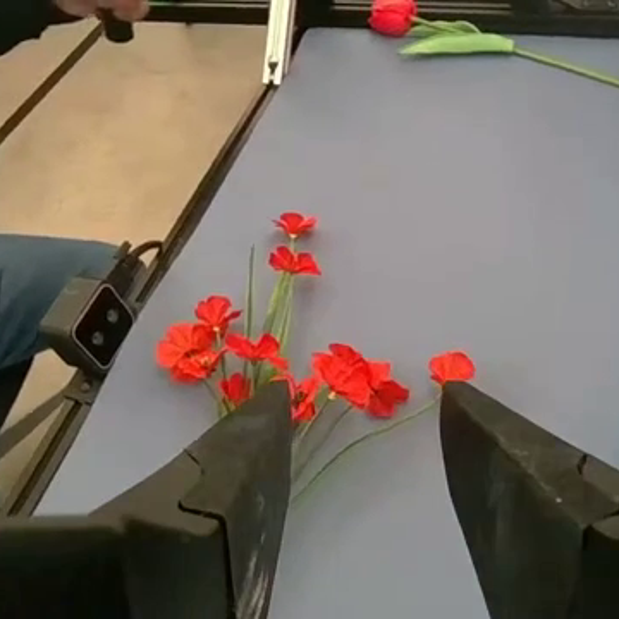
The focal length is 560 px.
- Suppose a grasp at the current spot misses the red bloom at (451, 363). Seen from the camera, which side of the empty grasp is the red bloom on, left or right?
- right
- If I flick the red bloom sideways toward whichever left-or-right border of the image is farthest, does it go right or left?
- left
